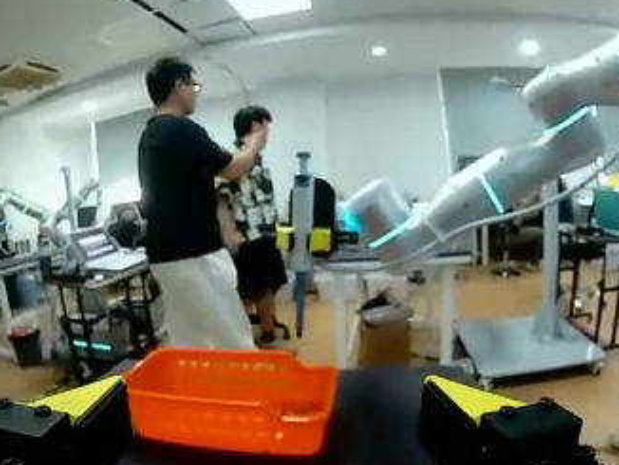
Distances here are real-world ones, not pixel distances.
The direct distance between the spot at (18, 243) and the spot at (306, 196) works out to 3.8 metres.
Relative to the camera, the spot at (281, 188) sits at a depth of 5.3 metres.
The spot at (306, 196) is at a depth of 0.5 metres.
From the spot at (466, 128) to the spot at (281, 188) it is 2.6 metres.
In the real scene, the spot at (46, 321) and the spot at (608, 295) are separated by 4.7 metres, point to point.
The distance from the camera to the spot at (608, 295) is 2.7 metres.
